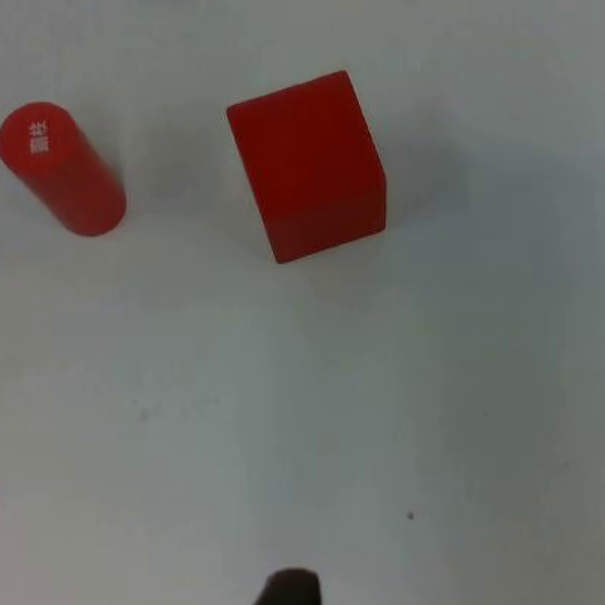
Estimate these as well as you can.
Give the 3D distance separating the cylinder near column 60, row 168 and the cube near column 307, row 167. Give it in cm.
8.8 cm
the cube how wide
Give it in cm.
4.8 cm
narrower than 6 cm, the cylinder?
yep
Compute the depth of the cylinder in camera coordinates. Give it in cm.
33.2 cm
